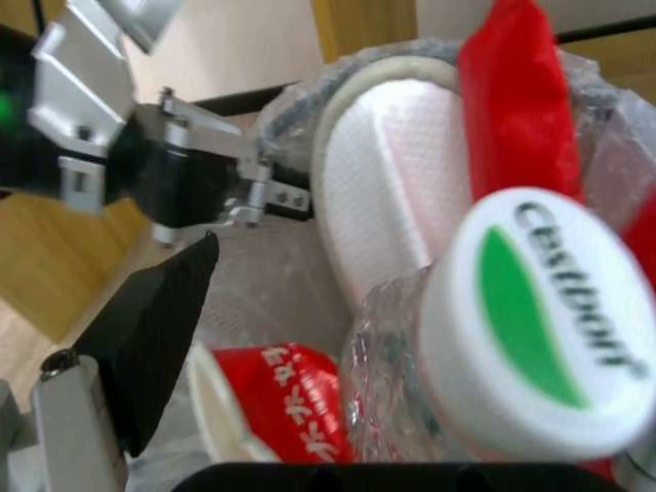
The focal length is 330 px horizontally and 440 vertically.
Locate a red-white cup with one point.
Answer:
(274, 404)

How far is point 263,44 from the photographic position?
866 mm

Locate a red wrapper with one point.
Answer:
[516, 102]

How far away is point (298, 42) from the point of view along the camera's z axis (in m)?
0.836

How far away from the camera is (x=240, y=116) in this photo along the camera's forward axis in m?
0.974

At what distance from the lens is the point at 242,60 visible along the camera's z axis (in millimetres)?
915

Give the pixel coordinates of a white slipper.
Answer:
(396, 197)

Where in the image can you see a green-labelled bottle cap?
(540, 321)
